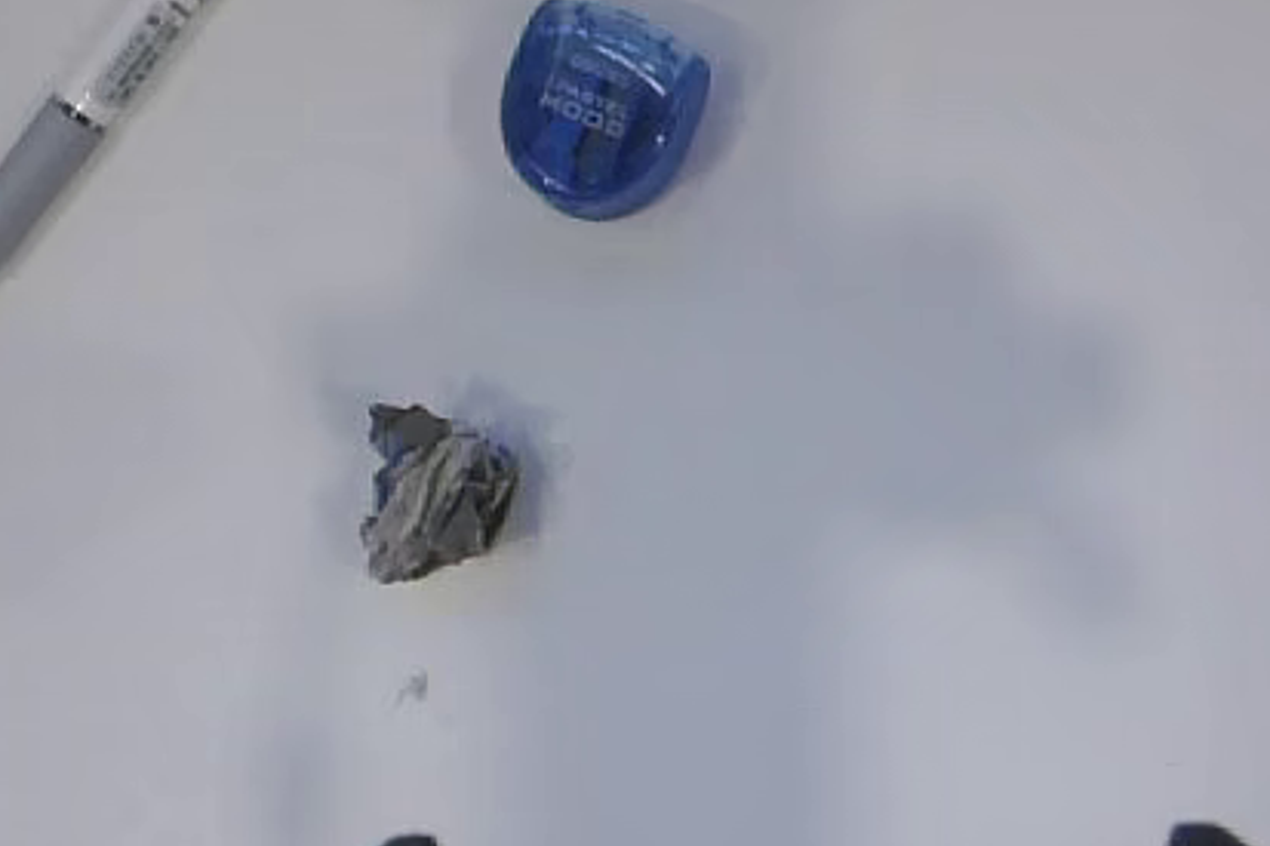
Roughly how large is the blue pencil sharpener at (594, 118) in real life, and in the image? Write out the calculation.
Actual size ≈ 4.1 cm
Opposite edges: (559, 207), (635, 15)
Size in pixels = √((635 - 559)² + (207 - 15)²) = 206 px
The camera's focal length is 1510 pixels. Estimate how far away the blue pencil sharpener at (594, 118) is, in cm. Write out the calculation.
Distance = focal length × actual size / size in pixels = 1510 × 4.1 / 206 = 30.1 cm
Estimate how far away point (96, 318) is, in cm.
32.6
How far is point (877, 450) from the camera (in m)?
0.310
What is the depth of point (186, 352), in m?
0.324
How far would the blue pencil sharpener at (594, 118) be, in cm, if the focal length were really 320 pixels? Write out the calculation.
Distance = focal length × actual size / size in pixels = 320 × 4.1 / 206 = 6.4 cm
